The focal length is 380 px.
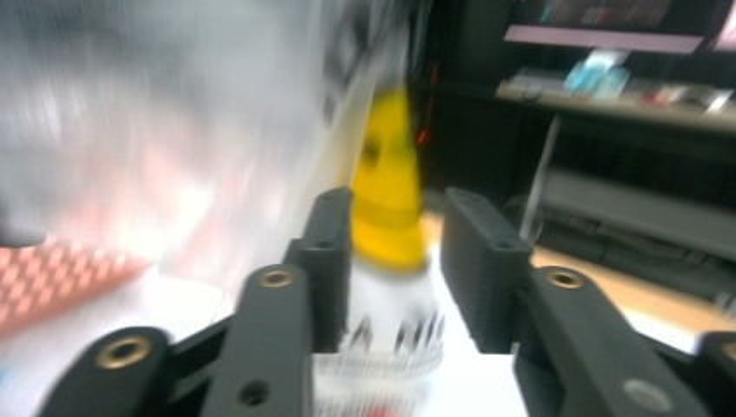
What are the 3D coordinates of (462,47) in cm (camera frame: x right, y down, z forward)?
(45.6, -76.7, 179.9)

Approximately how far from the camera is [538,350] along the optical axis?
0.067 metres

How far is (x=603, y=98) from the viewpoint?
111.8 cm

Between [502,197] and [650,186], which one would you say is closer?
[650,186]

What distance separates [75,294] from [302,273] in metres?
0.379

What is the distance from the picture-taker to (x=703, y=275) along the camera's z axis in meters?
1.397

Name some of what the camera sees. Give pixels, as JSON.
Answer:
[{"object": "bottle", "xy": [391, 261]}]

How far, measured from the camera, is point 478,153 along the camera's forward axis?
5.953ft

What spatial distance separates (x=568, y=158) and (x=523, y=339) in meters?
1.674

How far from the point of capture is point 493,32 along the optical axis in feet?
5.485

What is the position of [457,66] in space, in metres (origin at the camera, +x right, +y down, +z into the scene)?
(0.443, -0.694, 1.851)

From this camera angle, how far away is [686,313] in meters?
0.375

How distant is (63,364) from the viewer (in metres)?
0.289

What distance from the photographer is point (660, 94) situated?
1206 mm

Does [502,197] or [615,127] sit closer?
[615,127]

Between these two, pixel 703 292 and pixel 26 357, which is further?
pixel 703 292

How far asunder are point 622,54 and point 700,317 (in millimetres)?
1385

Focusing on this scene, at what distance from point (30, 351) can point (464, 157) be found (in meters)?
1.792
